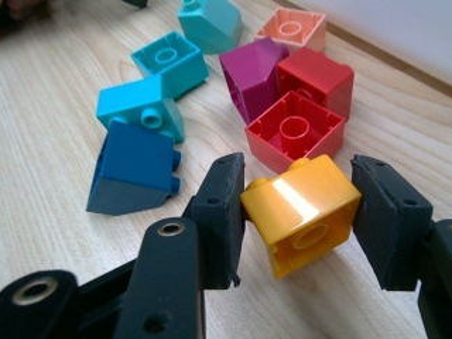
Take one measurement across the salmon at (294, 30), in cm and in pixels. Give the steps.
Actual size: about 3.6 cm
Edge pixels: (263, 25), (325, 35)
Size in the image = sqrt((325 - 263)^2 + (35 - 25)^2) = 63 px
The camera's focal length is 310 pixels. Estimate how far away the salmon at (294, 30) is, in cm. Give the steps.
Distance = focal length * actual size / size in the image = 310 * 3.6 / 63 = 17.7 cm
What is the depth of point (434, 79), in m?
0.169
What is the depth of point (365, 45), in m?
0.193
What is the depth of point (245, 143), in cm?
16.1
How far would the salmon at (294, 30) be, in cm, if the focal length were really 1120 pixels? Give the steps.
Distance = focal length * actual size / size in the image = 1120 * 3.6 / 63 = 64.0 cm
